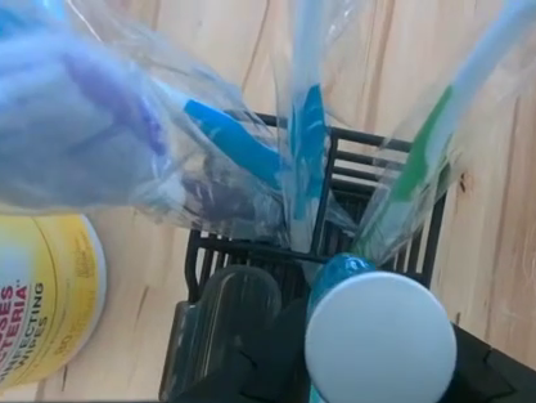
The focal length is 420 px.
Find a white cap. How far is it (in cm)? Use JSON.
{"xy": [381, 340], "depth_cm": 6.5}
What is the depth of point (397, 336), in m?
0.065
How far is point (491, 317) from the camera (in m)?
0.206
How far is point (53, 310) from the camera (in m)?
0.157
